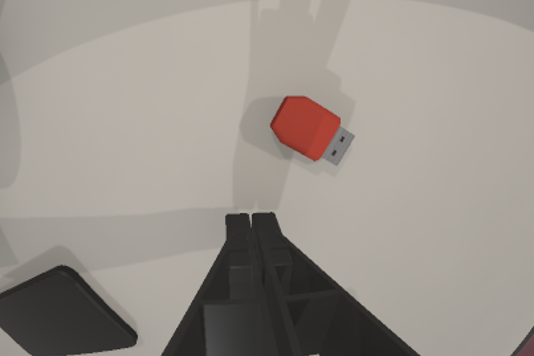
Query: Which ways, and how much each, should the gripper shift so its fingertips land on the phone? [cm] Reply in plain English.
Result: The gripper-frame move from the fingertips to the phone is 12.0 centimetres left, 7.4 centimetres down and 0.5 centimetres forward.
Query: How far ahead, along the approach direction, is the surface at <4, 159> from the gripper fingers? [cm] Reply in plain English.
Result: Counting only the direction the gripper points, the surface at <4, 159> is ahead of the jaw tips by 1.4 centimetres.
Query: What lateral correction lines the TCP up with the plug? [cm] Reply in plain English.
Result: The arm's lateral step to align the jaws with the plug is 2.1 centimetres right.
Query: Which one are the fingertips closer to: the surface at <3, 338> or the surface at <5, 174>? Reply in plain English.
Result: For the surface at <3, 338> versus the surface at <5, 174>, the item nearer the tool tip is the surface at <5, 174>.
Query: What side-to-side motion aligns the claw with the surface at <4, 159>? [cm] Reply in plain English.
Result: The lateral shift required before the jaws line up with the surface at <4, 159> is 12.5 centimetres left.
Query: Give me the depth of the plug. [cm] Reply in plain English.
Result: From the lens, the plug is about 9.3 centimetres away.
